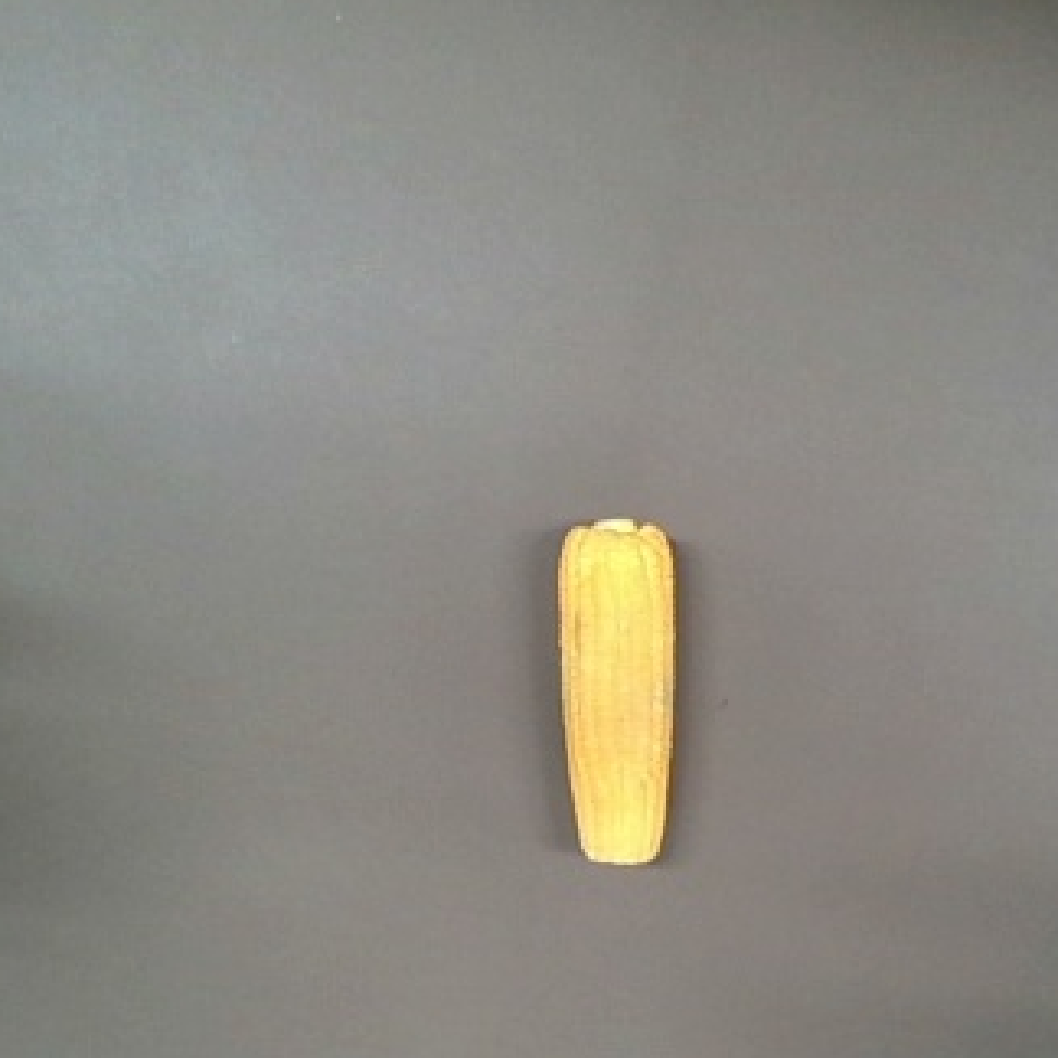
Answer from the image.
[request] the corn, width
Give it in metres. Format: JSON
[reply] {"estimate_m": 0.049}
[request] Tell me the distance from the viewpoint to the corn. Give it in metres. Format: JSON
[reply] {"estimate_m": 0.548}
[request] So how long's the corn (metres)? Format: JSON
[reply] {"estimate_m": 0.156}
